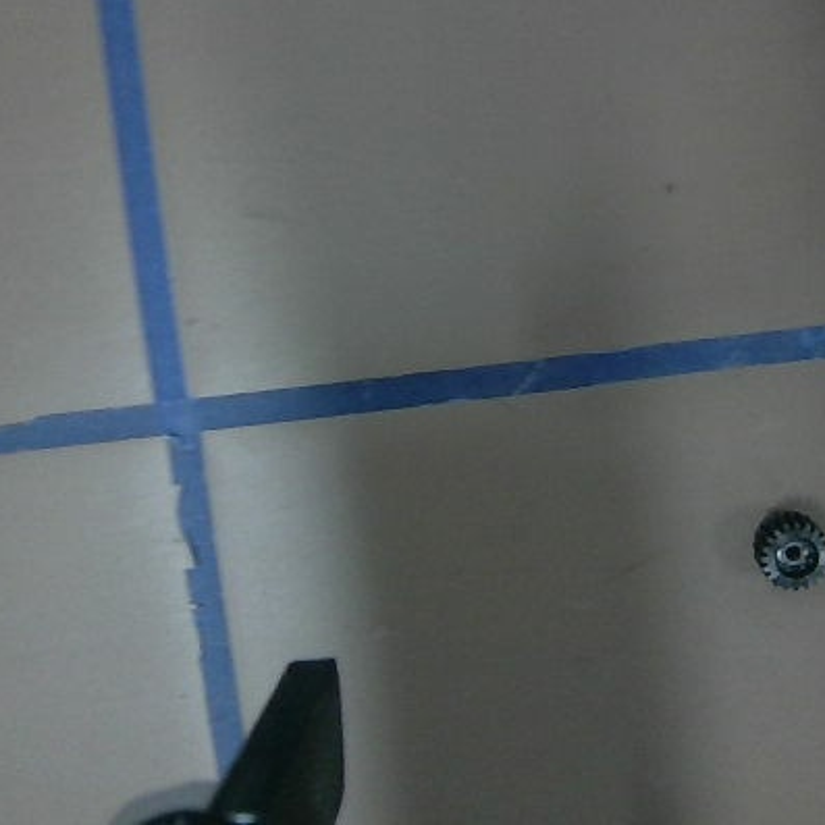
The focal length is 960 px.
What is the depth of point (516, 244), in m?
0.282
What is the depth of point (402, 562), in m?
0.294
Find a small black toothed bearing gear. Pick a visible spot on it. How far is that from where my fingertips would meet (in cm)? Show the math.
Where the fingertips would meet: at (629, 675), depth ≈ 16.0 cm
Small black toothed bearing gear: at (794, 555), depth ≈ 29.5 cm
Forward = object depth − fingertip depth = 29.5 − 16.0 = 13.5 cm
Right of the fingertips ≈ 6.1 cm
Down from the fingertips ≈ 1.2 cm
Total distance = √(forward² + right² + down²) = √(13.5² + 6.1² + 1.2²) = 14.9 cm
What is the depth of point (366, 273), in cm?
28.1
